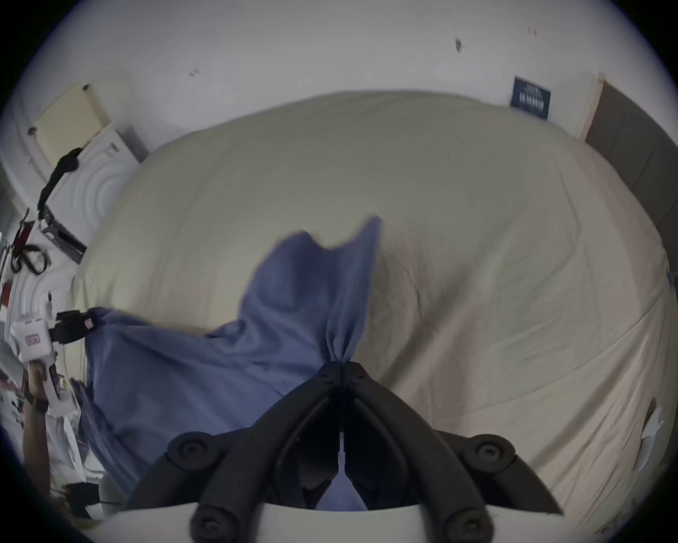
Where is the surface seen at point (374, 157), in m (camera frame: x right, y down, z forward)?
(0.053, -0.176, 0.296)

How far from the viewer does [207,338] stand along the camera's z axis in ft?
0.656

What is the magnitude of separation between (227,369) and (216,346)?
2.7 centimetres

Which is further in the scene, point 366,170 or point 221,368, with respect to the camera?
point 366,170

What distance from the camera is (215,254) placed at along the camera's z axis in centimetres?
25.7

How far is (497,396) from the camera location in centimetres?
13.1

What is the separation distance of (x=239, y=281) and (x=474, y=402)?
26.7cm

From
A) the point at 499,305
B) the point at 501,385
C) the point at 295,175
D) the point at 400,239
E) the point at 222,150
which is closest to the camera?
the point at 501,385

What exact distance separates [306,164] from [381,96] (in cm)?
39.1

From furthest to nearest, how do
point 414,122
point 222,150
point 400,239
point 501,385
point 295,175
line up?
point 222,150, point 414,122, point 295,175, point 400,239, point 501,385

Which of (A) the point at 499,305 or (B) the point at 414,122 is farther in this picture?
(B) the point at 414,122

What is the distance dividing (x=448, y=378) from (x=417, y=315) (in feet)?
0.206

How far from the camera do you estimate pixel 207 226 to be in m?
0.289

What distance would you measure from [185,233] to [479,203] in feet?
1.448

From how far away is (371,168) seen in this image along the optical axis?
282mm

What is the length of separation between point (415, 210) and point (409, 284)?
96 mm

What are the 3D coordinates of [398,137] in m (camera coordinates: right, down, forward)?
(0.104, -0.238, 0.320)

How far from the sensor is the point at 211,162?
41.4 cm

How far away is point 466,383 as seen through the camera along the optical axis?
0.473ft

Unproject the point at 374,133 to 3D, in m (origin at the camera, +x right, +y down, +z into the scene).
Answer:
(0.064, -0.254, 0.337)

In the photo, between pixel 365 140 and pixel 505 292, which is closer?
pixel 505 292

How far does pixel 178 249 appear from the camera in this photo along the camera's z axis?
0.280 meters

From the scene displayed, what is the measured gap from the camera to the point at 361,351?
0.571ft
